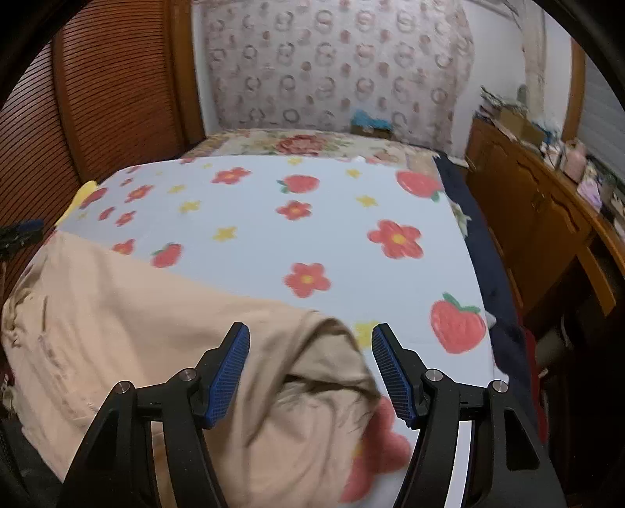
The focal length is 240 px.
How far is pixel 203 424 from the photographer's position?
0.056 metres

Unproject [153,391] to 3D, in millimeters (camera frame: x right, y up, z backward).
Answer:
(-54, -43, -62)

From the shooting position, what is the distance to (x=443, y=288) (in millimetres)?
169

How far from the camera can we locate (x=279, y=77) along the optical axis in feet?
5.102

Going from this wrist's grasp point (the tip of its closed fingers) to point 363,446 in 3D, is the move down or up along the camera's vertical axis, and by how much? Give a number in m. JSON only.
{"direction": "down", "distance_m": 0.055}

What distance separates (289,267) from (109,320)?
0.154 m

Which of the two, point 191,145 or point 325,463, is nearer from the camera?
point 325,463

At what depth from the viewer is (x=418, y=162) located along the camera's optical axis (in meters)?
1.006

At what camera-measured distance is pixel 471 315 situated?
0.151 m

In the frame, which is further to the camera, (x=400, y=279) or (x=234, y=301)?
(x=400, y=279)

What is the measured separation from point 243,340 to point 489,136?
1.967 metres

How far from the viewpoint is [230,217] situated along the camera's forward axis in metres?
0.233

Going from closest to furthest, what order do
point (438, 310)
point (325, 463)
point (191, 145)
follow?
point (325, 463), point (438, 310), point (191, 145)

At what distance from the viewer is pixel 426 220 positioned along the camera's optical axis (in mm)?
229

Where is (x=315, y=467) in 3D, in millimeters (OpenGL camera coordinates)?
(1, -95, -86)

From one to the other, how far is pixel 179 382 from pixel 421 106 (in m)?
2.123

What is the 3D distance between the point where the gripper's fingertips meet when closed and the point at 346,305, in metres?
0.040

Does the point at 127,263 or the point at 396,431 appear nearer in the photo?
the point at 396,431

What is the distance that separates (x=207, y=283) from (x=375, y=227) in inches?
6.05

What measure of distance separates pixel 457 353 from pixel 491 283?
519 mm

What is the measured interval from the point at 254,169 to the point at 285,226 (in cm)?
13.5

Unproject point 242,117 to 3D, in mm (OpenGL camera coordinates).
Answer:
(-643, 1368, -1864)

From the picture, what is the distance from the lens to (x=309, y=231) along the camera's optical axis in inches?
8.46

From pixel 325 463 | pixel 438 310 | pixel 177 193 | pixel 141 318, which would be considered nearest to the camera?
pixel 325 463

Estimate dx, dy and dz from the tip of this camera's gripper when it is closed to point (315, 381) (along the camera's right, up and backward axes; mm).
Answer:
(0, -20, 18)

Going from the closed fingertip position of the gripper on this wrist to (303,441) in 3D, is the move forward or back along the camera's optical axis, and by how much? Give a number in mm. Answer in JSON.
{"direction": "back", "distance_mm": 35}

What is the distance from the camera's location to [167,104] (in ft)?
3.056
